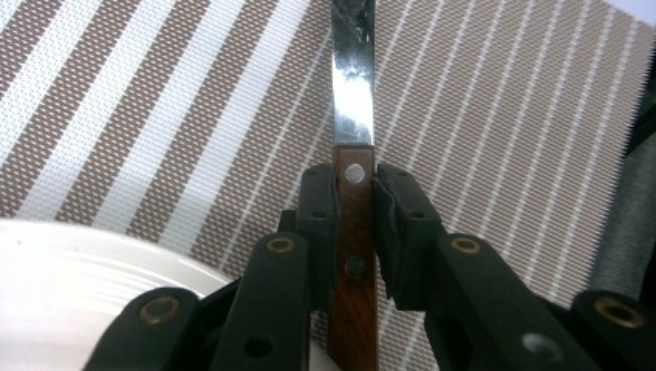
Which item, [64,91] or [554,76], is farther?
[554,76]

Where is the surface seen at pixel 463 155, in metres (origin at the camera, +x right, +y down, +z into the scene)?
(0.056, -0.013, 0.137)

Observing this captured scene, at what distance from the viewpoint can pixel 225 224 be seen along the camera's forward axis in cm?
11.9

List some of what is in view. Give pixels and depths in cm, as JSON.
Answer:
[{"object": "striped placemat", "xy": [497, 130], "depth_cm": 14.0}, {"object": "wooden handle", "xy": [353, 255], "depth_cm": 9.5}, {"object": "steel blade", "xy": [353, 85], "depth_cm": 9.7}]

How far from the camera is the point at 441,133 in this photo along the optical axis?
0.136 m

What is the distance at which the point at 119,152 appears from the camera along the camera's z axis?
0.116 m

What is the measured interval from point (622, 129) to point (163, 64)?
19.6 cm

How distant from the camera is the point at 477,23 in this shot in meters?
0.145

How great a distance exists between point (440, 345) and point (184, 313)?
0.167 feet

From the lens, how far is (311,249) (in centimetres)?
7.8

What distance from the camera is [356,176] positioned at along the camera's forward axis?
9.7 centimetres

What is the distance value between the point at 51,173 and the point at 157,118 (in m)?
0.038

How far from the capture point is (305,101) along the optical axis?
5.07 inches

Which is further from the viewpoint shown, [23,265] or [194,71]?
[194,71]

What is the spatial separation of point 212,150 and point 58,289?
0.060 m

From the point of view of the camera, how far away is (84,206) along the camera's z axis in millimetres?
112

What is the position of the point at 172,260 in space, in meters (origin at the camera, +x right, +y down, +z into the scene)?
(-0.038, 0.018, 0.083)

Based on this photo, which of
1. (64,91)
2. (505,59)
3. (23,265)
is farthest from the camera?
(505,59)
